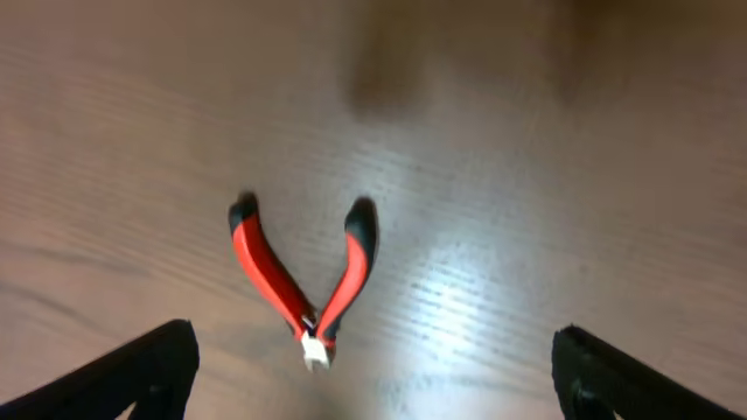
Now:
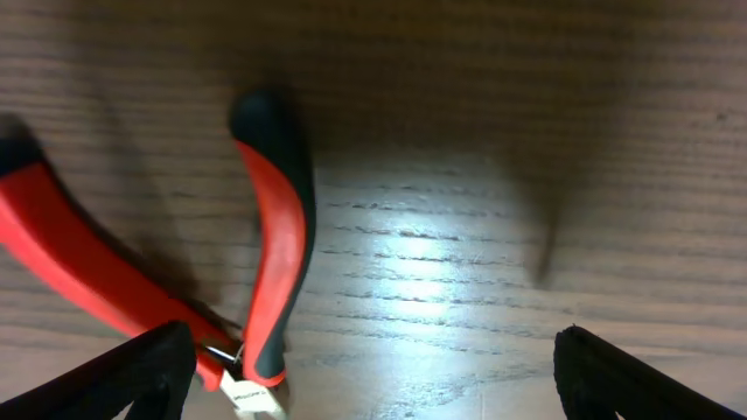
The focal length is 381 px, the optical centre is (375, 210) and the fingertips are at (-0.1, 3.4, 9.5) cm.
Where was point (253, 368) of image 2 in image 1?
[321, 334]
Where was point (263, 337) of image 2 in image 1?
[329, 320]
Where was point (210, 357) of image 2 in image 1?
[302, 322]
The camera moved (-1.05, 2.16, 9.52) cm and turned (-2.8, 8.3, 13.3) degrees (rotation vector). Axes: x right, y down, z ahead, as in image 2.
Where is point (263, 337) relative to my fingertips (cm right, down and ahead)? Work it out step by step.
Same point in image 1: (329, 320)
Lens distortion: small
Corrected for the turn = (329, 320) rotated by (2.8, -8.3, -13.3) degrees = (298, 317)
Parallax in x = 298 - 263 = 35 px
Pixels from centre = 298 - 375 = -77 px
Depth = (focal length · move right - pixels from centre · move ahead) / parallax = (381 · (-1.05) - (-77) · 9.52) / 35 = (-400.05 - (-733.04)) / 35 = 332.99 / 35 = 9.5 cm
Right of the camera = (x - centre x) · depth / focal length = (263 - 375) · 9.5 / 381 = -2.8 cm
Down from the camera = (y - centre y) · depth / focal length = (337 - 210) · 9.5 / 381 = 3.2 cm
From the fingertips = (right, down, depth) - fingertips = (-2.8, 3.2, 9.5) - (-0.1, 3.4, 9.5) = (-2.7, -0.2, 0.0) cm
Would the fingertips close on that exact spot? maybe
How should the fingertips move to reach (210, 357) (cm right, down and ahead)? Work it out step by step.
Same point in image 1: (302, 322)
Lens distortion: small
Corrected for the turn = (302, 322) rotated by (2.8, -8.3, -13.3) degrees = (271, 326)
Parallax in x = 271 - 210 = 61 px
Pixels from centre = 271 - 375 = -104 px
Depth = (focal length · move right - pixels from centre · move ahead) / parallax = (381 · (-1.05) - (-104) · 9.52) / 61 = (-400.05 - (-990.08)) / 61 = 590.03 / 61 = 9.7 cm
Right of the camera = (x - centre x) · depth / focal length = (210 - 375) · 9.7 / 381 = -4.2 cm
Down from the camera = (y - centre y) · depth / focal length = (357 - 210) · 9.7 / 381 = 3.7 cm
From the fingertips = (right, down, depth) - fingertips = (-4.2, 3.7, 9.7) - (-0.1, 3.4, 9.5) = (-4.1, 0.3, 0.2) cm
Would the fingertips close on that exact spot? maybe
